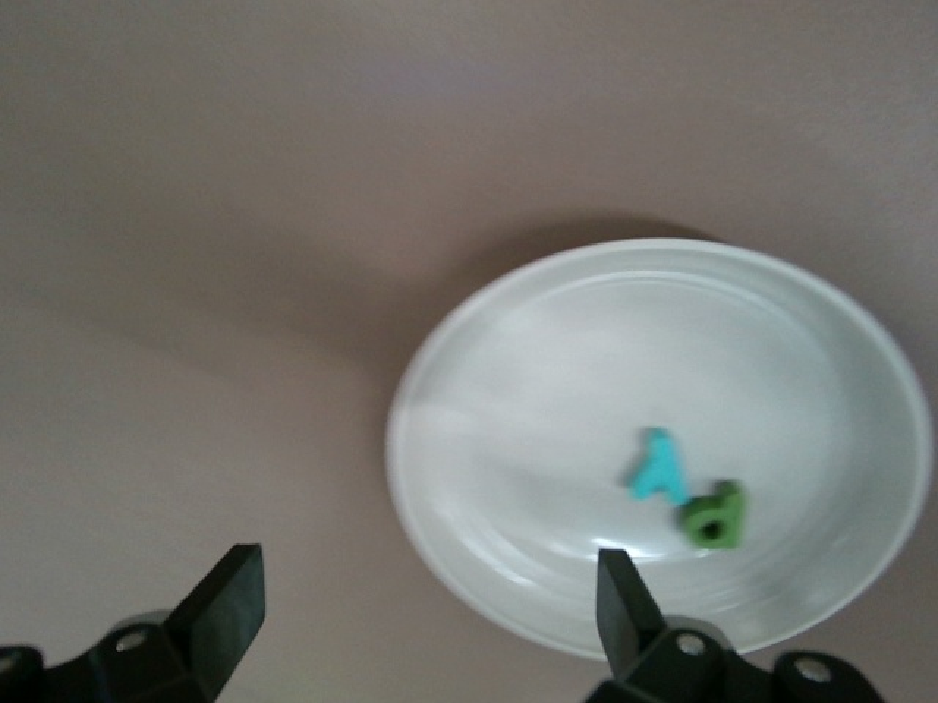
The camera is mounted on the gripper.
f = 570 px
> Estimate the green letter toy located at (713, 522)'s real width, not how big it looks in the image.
25 mm.
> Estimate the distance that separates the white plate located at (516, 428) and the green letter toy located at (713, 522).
96 mm.
